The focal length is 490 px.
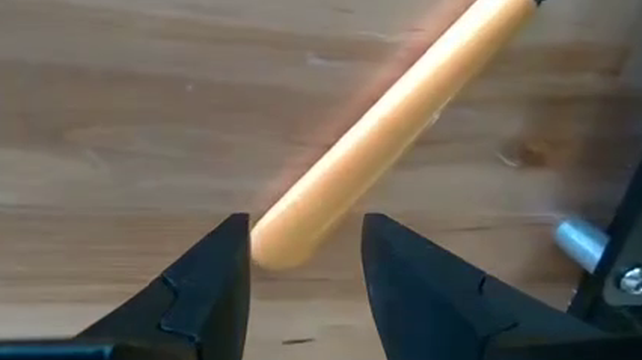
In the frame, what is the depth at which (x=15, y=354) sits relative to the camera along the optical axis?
1.29 inches

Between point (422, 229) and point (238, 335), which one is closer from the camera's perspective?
point (238, 335)

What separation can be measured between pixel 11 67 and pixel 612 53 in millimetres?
163

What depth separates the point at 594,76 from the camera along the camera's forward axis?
0.503 feet

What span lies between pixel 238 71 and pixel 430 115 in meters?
0.051

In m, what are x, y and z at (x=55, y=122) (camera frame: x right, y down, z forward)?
(-0.063, -0.014, 0.109)

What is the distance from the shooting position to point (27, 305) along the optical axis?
0.421ft

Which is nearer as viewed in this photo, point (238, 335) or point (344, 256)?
point (238, 335)

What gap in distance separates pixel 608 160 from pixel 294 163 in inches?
4.17

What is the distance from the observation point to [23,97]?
4.09 inches

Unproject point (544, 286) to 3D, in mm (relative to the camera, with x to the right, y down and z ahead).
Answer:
(80, 38, 189)

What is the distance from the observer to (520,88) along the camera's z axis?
148 mm

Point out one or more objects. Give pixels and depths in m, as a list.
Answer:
- orange-handled utensil (409, 88): 0.127 m

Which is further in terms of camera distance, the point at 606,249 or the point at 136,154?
the point at 606,249

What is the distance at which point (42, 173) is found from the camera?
11.3cm

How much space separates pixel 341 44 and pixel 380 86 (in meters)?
0.017

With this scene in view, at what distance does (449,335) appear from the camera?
7.1cm

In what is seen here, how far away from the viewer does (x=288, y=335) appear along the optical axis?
0.164 metres
